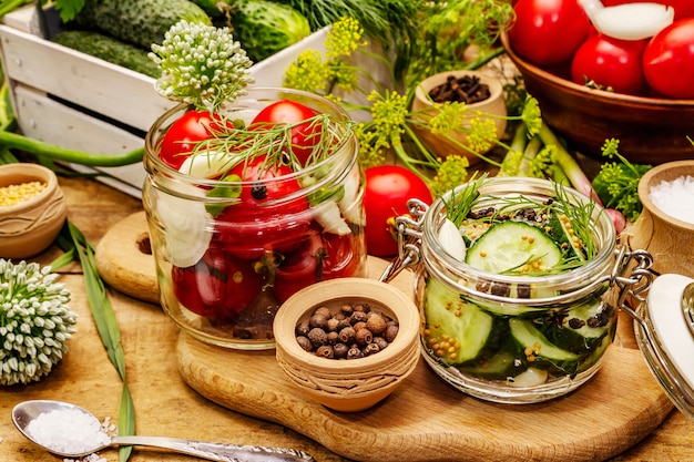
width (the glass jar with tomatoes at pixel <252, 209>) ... 0.11 metres
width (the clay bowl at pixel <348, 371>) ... 0.06 metres
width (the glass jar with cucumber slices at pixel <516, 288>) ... 0.09 metres
